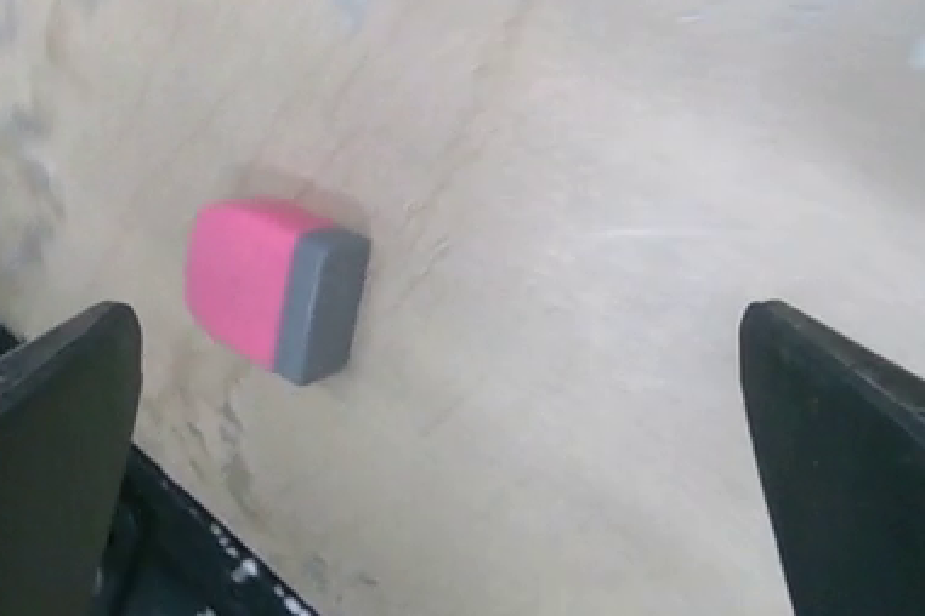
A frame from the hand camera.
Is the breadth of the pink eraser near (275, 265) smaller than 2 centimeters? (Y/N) N
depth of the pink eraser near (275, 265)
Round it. 11 inches
